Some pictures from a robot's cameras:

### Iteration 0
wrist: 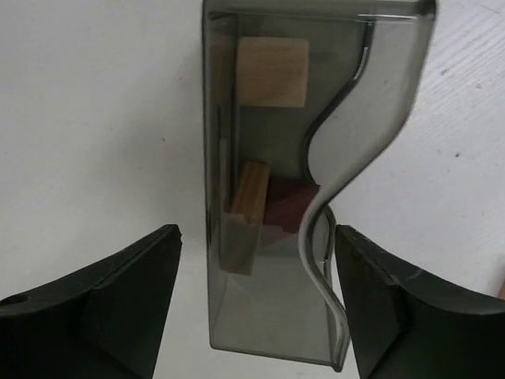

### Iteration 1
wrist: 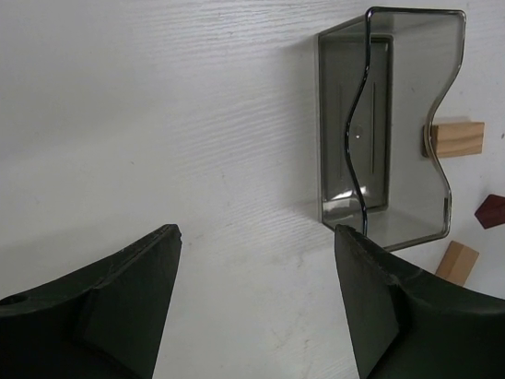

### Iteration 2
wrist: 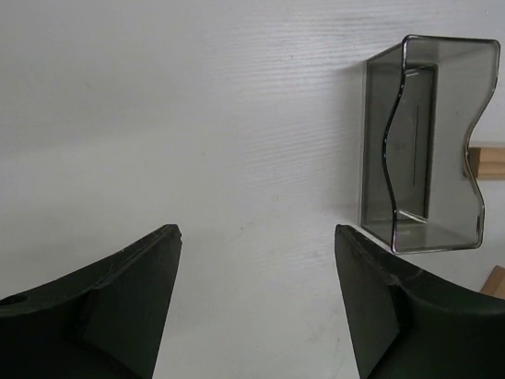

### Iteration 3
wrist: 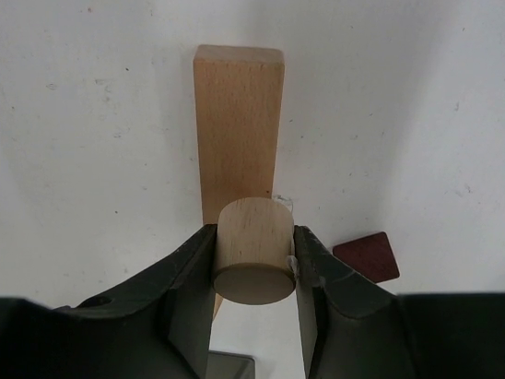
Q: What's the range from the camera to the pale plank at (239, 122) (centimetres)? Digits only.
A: 13.0
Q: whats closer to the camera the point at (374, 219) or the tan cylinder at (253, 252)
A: tan cylinder at (253, 252)
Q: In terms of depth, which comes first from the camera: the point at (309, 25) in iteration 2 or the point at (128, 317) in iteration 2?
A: point at (128, 317) in iteration 2
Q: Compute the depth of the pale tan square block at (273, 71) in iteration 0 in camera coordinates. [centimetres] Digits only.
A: 15.3
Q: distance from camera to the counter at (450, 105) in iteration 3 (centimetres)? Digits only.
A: 13.7
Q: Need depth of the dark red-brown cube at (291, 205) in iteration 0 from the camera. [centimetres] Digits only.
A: 19.9
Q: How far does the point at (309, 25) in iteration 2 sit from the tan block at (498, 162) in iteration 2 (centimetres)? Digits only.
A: 21.8
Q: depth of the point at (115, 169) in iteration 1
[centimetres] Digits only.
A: 23.8
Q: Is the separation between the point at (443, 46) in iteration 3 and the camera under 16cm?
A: Yes
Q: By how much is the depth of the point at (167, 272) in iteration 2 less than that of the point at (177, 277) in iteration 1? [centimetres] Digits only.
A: 13.5
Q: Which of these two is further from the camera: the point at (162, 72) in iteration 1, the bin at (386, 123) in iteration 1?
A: bin at (386, 123) in iteration 1
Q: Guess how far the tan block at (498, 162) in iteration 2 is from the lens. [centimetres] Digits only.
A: 32.7
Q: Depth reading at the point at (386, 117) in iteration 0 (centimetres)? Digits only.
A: 18.6
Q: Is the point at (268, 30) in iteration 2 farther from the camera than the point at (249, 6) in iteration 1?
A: Yes
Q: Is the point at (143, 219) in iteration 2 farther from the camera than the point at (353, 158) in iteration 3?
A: Yes
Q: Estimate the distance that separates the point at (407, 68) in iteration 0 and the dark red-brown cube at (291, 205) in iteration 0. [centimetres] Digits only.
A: 9.1
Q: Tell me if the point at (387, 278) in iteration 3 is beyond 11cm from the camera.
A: Yes
